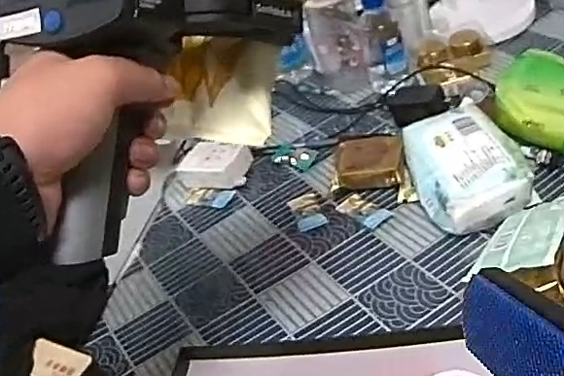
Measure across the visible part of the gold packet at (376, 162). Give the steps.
Physical size ≈ 7.9 cm
Edges: (334, 167), (403, 160)
Size in pixels = √((403 - 334)² + (167 - 160)²) = 69 px
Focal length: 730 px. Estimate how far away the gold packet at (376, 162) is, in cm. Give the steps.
Depth = focal length · physical size / size in pixels = 730 · 7.9 / 69 = 83.6 cm
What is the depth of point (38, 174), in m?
0.295
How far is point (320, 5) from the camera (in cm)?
94.7
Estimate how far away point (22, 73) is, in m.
0.327
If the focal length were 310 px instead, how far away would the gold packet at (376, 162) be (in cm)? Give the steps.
Depth = focal length · physical size / size in pixels = 310 · 7.9 / 69 = 35.5 cm
